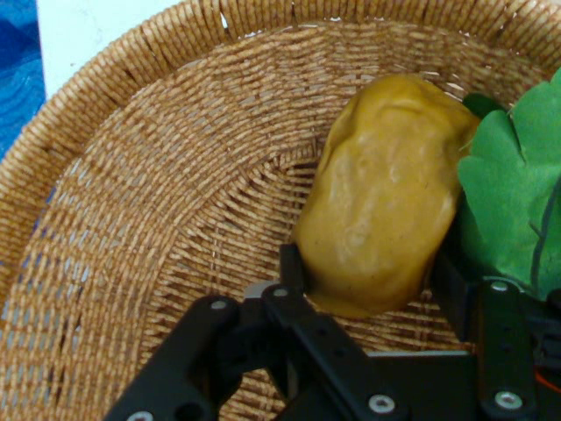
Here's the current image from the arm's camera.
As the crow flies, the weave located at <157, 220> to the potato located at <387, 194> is 12.2 cm.
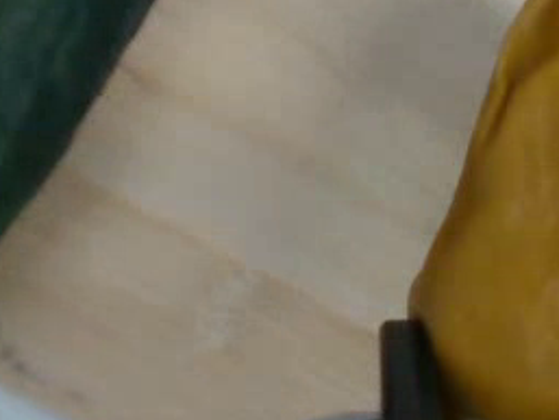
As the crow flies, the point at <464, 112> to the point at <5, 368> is 11.0 cm.
